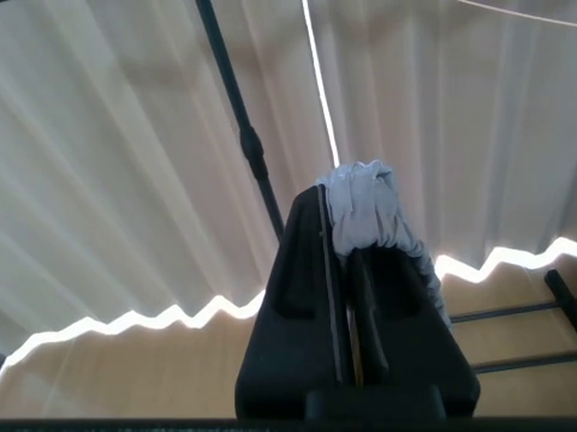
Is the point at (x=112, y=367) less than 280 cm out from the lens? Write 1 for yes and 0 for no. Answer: 1
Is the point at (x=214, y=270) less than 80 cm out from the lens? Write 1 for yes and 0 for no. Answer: 0
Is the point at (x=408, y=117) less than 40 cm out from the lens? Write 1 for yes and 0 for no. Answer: 0
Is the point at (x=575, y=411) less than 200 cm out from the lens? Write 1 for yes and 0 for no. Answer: 1
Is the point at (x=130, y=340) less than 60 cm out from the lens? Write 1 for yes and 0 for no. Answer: 0
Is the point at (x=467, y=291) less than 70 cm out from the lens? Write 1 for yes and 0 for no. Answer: 0
